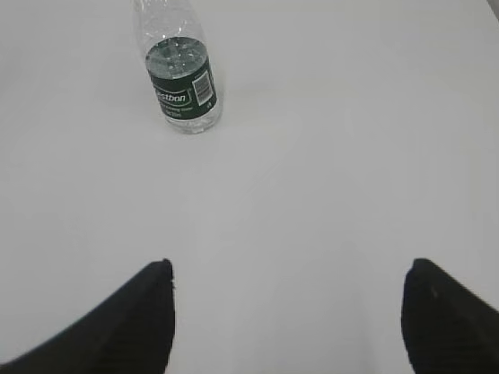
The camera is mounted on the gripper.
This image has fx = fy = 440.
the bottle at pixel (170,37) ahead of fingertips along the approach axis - 298 mm
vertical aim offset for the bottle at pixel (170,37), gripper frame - up 30 mm
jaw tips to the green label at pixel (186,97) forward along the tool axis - 316 mm
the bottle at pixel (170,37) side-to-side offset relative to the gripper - left 91 mm
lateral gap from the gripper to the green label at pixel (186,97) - left 88 mm
